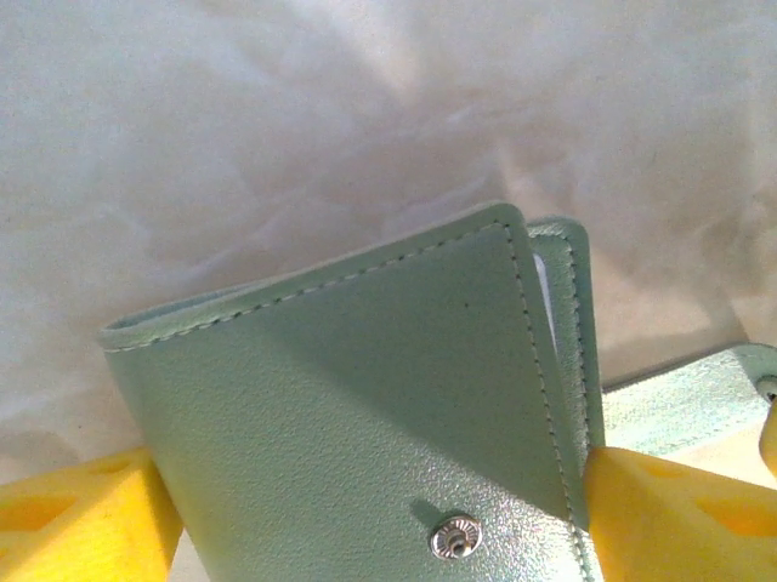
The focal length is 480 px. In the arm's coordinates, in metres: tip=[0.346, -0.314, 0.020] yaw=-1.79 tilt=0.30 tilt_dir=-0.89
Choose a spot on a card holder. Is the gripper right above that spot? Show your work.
Card holder: at (352, 412)
Spot straight below the gripper: (384, 469)
Gap right in the picture ≈ -0.009 m
Gap up in the picture ≈ 0.021 m
Picture right, in the arm's axes = (cos(yaw), sin(yaw)) = (cos(-1.79), sin(-1.79)) = (-0.217, -0.976)
Picture up, in the arm's axes = (-sin(yaw), cos(yaw)) = (0.976, -0.217)
Move = gap right × picture right + gap up × picture up = -0.009 × (-0.217, -0.976) + 0.021 × (0.976, -0.217) = (0.022, 0.004) m
Goal = tip + move = (0.346, -0.314) + (0.022, 0.004) = (0.368, -0.310) m
Length of the move = √(0.022² + 0.004²) = 0.022 m
Lined up (within 0.02 m)? 0.022 ≥ 0.02, so no
